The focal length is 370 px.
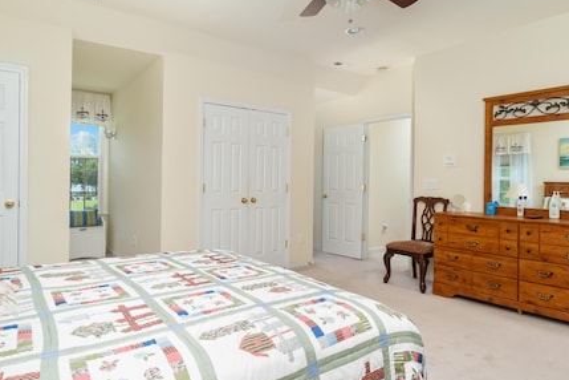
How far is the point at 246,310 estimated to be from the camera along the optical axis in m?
1.34

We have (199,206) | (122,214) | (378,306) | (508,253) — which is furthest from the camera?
(122,214)

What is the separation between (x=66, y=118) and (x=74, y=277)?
2.18 m

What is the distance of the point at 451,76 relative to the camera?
4282mm

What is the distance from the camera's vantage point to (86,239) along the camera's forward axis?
17.0 ft

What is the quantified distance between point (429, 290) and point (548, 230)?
1325 millimetres

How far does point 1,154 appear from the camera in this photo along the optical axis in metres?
3.04

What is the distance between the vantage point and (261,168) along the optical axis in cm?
455

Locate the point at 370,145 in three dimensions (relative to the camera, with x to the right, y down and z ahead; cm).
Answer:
(132, -69, 571)

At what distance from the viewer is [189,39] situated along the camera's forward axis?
3916 millimetres

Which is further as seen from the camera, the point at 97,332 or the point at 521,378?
the point at 521,378

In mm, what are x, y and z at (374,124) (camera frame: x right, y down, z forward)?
(1389, -1024, 5739)

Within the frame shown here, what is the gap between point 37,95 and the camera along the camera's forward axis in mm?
3188

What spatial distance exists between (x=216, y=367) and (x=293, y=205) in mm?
3900

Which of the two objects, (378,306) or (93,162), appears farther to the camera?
(93,162)

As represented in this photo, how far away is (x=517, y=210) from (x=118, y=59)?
444cm

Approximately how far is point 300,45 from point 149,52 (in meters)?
1.72

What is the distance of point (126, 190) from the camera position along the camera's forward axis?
493 centimetres

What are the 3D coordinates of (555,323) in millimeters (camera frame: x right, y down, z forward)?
(2249, 1109, 3159)

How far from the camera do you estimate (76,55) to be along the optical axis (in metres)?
3.86

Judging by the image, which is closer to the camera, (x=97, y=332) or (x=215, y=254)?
(x=97, y=332)

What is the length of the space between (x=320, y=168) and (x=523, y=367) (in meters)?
4.35

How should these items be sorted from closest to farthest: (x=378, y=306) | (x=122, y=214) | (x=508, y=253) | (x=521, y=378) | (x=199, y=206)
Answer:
(x=378, y=306)
(x=521, y=378)
(x=508, y=253)
(x=199, y=206)
(x=122, y=214)
